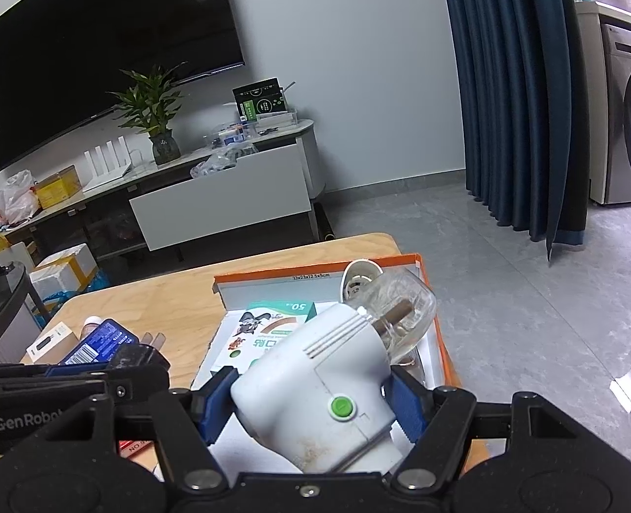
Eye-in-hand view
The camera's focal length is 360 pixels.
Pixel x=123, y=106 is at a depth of 4.0 ft.
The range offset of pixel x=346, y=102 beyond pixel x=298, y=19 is 0.7 ft.
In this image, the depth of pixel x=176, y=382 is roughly 1.1 ft.
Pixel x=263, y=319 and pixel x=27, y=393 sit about 0.9 ft from each other.
